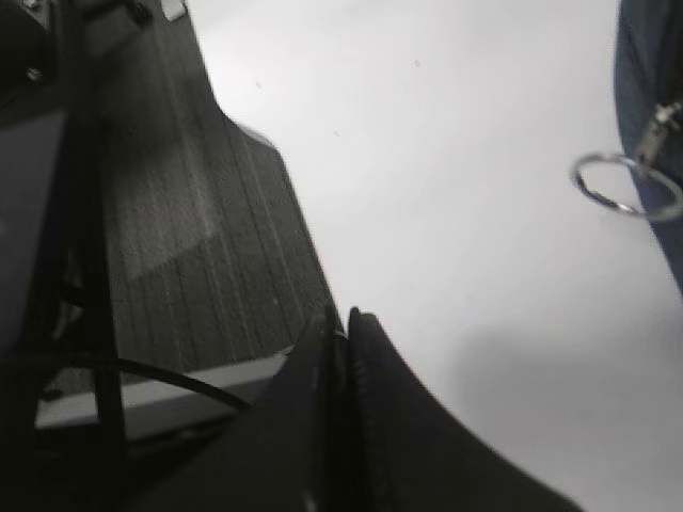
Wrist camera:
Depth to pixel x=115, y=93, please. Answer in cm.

156.3

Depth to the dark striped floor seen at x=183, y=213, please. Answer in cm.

126.6

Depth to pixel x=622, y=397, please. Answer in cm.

17.2

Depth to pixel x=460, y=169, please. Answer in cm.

22.0

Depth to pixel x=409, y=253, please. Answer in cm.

21.5

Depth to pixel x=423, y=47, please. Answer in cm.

25.4

